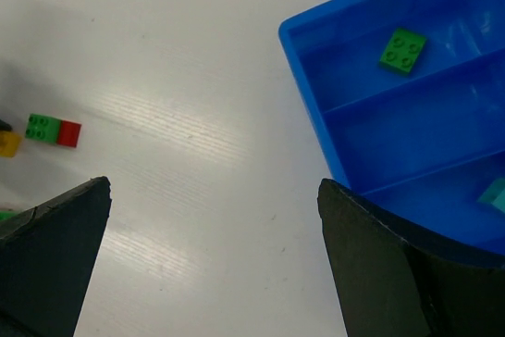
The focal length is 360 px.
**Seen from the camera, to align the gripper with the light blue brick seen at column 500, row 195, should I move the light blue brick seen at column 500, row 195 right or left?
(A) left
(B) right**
(A) left

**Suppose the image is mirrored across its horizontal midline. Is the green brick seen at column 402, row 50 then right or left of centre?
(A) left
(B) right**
(B) right

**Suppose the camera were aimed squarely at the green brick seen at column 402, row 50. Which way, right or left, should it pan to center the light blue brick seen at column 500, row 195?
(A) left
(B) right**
(B) right

